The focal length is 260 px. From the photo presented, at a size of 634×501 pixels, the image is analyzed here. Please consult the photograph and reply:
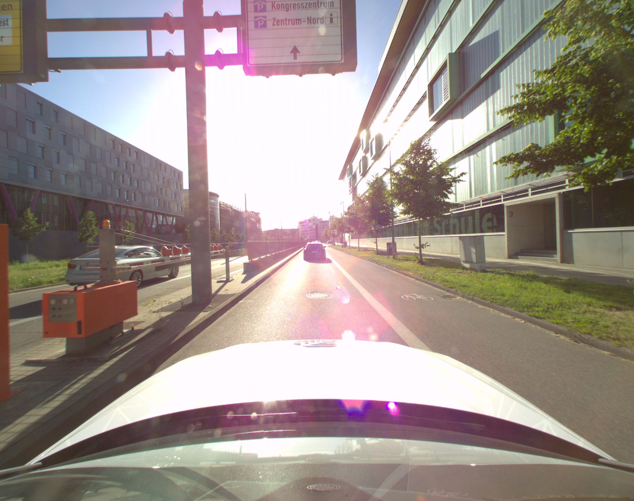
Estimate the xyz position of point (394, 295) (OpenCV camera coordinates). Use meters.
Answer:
(2.12, 1.21, 7.25)

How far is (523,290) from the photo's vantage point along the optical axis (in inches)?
253

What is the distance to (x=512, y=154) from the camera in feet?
18.7

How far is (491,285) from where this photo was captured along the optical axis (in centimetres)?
728

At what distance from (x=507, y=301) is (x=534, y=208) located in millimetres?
12023

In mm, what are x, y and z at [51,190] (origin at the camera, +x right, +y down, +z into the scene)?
(-47580, -10685, 45447)

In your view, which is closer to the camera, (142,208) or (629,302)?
(629,302)

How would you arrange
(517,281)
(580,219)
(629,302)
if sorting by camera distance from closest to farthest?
(629,302) → (517,281) → (580,219)

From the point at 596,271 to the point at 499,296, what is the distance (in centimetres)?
535

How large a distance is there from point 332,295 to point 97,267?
5200mm

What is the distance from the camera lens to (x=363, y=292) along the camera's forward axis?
7.83 metres

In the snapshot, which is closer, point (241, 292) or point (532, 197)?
point (241, 292)

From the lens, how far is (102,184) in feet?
186

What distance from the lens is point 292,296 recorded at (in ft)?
24.2

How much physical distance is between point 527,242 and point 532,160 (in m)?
11.7

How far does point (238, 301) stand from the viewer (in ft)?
22.4

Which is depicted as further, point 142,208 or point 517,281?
point 142,208

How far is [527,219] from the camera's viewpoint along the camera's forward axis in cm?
1452

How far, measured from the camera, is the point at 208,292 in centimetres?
629

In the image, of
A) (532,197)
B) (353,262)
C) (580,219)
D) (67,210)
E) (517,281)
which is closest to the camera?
(517,281)

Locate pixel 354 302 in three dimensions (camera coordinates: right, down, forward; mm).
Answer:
(935, 1264, 6554)

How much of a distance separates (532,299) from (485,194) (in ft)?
42.4

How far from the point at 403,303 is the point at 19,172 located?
61.8m
